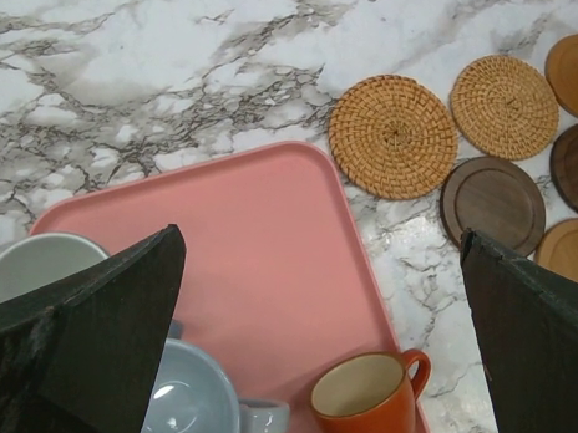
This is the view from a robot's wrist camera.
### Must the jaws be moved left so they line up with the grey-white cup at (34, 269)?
Yes.

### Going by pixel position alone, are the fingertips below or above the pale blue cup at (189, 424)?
Above.

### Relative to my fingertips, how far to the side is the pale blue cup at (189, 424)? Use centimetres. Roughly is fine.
left: 8

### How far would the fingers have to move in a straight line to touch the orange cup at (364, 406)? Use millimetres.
192

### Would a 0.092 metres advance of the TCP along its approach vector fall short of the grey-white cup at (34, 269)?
No.

